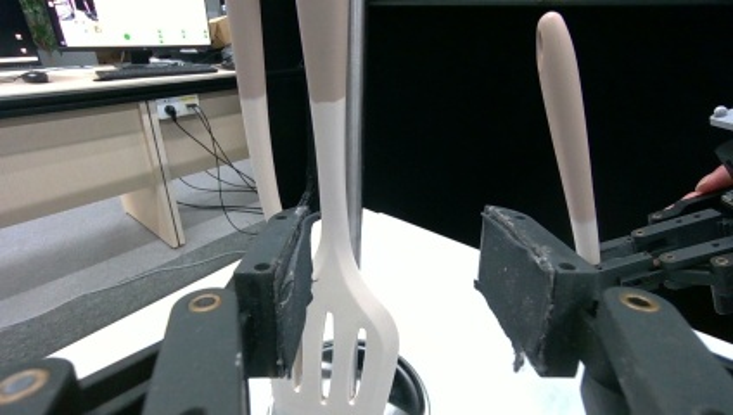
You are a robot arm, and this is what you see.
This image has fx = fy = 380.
What depth does the camera see point [248, 104] at in centimetres?
=> 19.2 centimetres
What depth does the camera see point [400, 45] at in centimetres?
=> 122.7 centimetres
Order point [628, 68] and point [113, 251] by distance to the camera: which is closest?
=> point [628, 68]
Need the closer of point [386, 255] and point [638, 28] to the camera.
=> point [386, 255]
